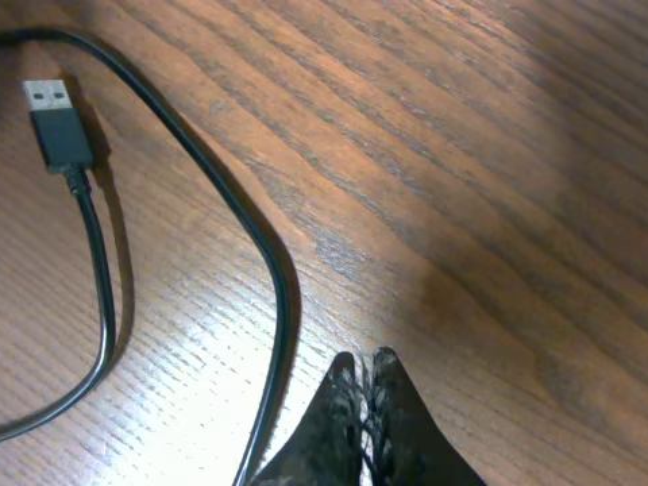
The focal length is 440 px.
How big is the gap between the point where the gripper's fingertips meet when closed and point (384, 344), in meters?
0.05

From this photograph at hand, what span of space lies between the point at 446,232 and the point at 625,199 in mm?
58

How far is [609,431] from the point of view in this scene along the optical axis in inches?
5.07

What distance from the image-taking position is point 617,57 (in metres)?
0.13

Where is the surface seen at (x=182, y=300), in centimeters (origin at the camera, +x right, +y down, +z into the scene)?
(-4.8, 2.0, 15.3)

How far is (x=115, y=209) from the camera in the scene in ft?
0.52

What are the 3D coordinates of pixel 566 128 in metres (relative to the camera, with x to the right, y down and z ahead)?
(0.078, -0.037, 0.135)

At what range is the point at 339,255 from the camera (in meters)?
0.14

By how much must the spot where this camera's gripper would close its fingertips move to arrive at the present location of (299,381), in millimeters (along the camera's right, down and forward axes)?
(-15, 11, 51)

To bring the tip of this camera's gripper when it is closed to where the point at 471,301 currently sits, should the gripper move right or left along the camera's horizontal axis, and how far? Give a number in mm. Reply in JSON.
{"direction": "right", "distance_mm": 41}

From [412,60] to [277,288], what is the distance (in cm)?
8.9

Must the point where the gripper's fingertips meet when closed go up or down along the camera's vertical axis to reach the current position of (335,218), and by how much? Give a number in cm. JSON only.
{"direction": "up", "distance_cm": 4.3}

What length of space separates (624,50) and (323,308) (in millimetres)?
129

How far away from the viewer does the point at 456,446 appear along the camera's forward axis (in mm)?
136

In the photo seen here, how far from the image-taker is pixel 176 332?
6.04 inches

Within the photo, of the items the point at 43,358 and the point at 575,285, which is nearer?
the point at 575,285

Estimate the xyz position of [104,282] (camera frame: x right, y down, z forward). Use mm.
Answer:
(-74, 14, 154)

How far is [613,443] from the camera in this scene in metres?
0.13

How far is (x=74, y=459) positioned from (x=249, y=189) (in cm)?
11.1

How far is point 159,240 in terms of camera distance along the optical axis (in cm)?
15.6

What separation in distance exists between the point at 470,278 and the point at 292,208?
6.3cm

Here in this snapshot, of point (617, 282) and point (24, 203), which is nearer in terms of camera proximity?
point (617, 282)

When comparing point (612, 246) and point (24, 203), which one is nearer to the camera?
point (612, 246)

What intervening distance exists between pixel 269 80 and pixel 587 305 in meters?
0.13

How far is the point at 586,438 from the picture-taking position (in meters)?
0.13
